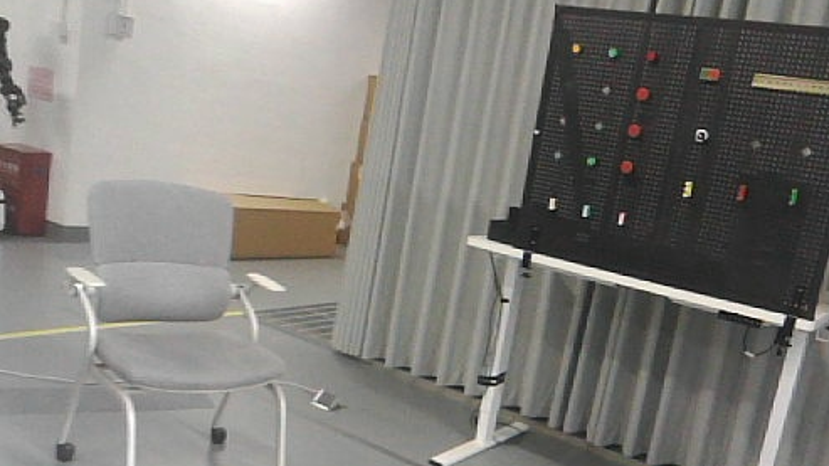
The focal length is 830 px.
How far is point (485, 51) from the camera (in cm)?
347.7
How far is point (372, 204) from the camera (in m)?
3.812
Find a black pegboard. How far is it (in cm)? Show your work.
Location: (696, 138)
Edges: (651, 280), (718, 19)
Size in pixels = √((718 - 651)² + (280 - 19)²) = 269 px
Real size ≈ 75.3 cm
Depth = focal length × real size / size in pixels = 830 × 75.3 / 269 = 232.3 cm
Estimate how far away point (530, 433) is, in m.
3.379
